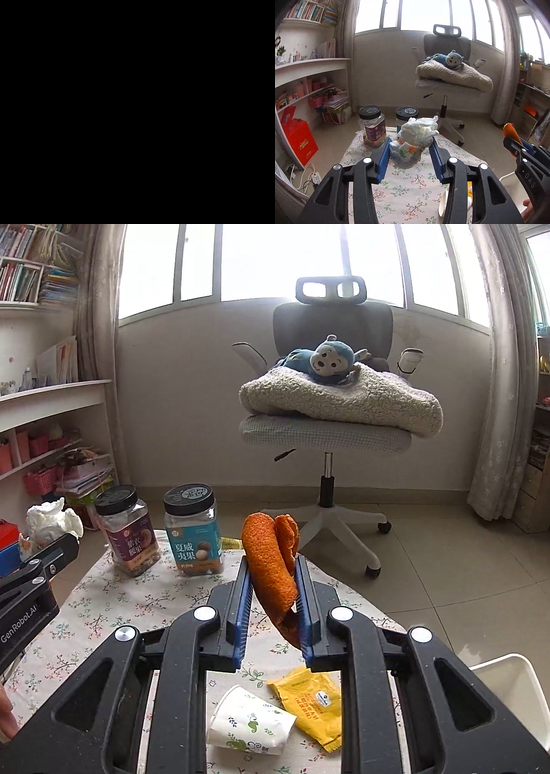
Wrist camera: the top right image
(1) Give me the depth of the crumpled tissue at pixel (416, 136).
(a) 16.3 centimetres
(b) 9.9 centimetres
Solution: (b) 9.9 centimetres
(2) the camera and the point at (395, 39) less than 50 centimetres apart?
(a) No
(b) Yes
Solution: (a) No
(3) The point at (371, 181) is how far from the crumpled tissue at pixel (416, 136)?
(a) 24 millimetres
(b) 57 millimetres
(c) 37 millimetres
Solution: (b) 57 millimetres
